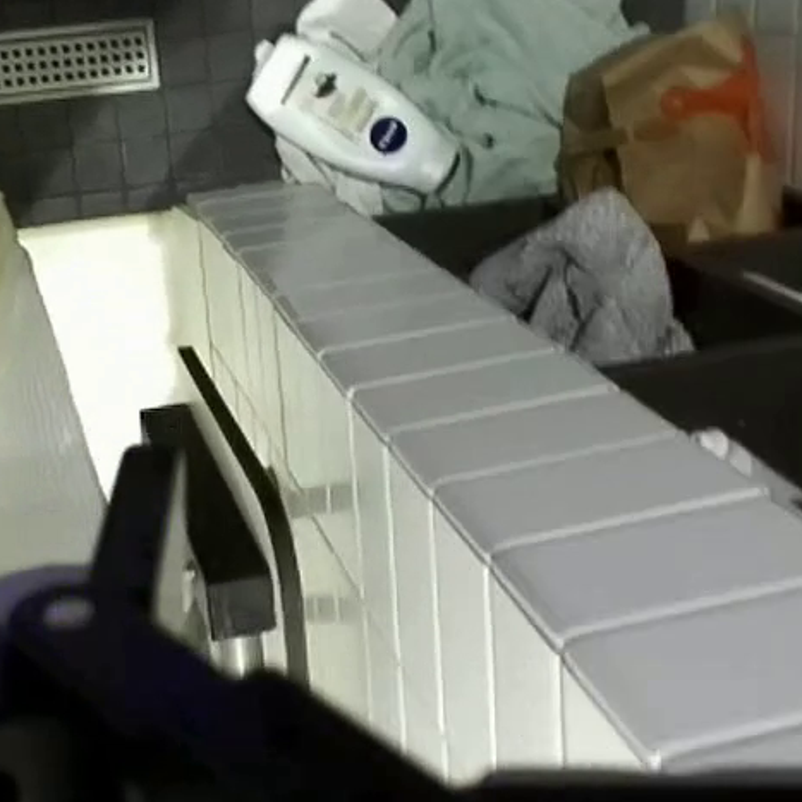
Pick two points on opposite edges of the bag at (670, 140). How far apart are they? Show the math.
True size ≈ 23.0 cm
Opposite edges: (558, 165), (761, 120)
Size in the image = sqrt((761 - 558)^2 + (165 - 120)^2) = 208 px
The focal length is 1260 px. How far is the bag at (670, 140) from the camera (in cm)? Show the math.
Distance = focal length * true size / size in the image = 1260 * 23.0 / 208 = 139.3 cm
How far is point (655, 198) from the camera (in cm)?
130.3
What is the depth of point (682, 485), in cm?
63.2
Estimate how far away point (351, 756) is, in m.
0.090
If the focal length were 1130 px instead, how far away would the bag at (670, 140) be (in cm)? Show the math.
Distance = focal length * true size / size in the image = 1130 * 23.0 / 208 = 125.0 cm
